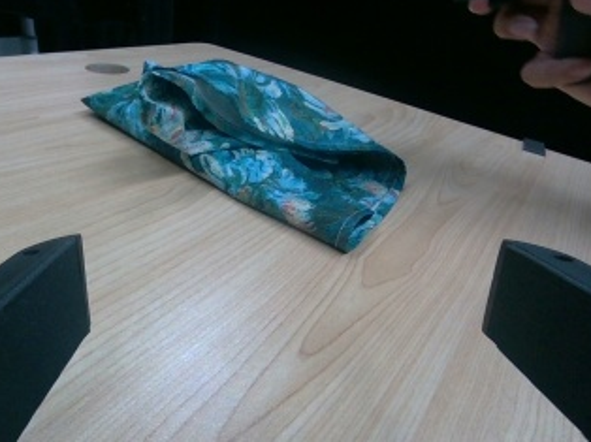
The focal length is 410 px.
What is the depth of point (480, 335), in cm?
18.4
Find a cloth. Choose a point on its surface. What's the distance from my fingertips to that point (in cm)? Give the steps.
Where the fingertips would meet: at (277, 243), depth: about 11.4 cm
Cloth: at (230, 121), depth: about 27.3 cm
Ahead = object depth - fingertip depth = 27.3 - 11.4 = 15.9 cm
Right of the fingertips: about -1.8 cm
Down from the fingertips: about -7.1 cm
Straight-line distance = sqrt(ahead^2 + right^2 + down^2) = sqrt(15.9^2 + (-1.8)^2 + (-7.1)^2) = 17.5 cm
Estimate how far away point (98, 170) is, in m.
0.27
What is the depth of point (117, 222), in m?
0.22
